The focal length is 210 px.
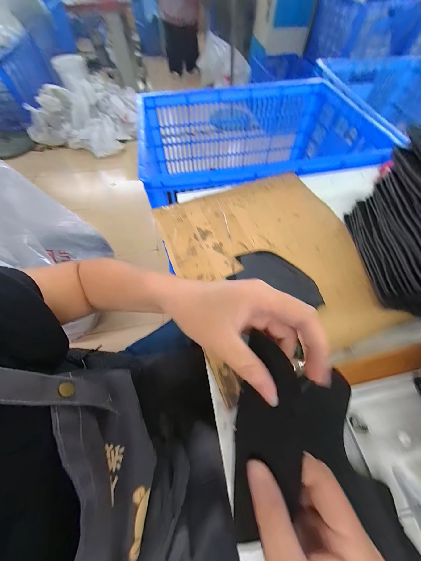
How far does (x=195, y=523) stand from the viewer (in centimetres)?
34.6

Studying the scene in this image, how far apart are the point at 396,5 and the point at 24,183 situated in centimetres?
268.8

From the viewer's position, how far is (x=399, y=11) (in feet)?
4.958

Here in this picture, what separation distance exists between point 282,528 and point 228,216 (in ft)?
1.384

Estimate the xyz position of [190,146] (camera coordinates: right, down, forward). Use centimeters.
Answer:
(-8.2, -54.5, 83.9)

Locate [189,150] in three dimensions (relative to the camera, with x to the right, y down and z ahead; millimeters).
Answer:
(-86, -540, 852)

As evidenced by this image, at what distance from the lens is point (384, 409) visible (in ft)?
0.823

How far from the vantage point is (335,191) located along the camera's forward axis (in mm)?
524

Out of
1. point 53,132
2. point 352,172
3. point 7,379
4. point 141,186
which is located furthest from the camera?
point 53,132

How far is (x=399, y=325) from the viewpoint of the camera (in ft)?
1.021

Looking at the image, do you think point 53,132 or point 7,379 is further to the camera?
point 53,132

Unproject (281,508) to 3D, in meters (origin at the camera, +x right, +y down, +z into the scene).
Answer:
(0.044, 0.143, 0.129)

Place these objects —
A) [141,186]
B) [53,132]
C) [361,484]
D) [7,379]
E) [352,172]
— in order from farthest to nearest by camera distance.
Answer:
[53,132] → [141,186] → [352,172] → [361,484] → [7,379]

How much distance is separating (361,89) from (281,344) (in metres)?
1.367

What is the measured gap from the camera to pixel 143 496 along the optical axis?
252 millimetres

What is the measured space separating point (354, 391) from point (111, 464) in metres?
0.323

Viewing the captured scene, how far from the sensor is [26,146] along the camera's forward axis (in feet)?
6.177

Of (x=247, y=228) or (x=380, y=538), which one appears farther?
(x=247, y=228)

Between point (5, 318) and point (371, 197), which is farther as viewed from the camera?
point (371, 197)

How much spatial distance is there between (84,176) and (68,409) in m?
2.140

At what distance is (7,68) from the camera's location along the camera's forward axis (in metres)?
1.650

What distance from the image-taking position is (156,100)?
68.9 cm

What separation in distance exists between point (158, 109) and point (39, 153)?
1.818m
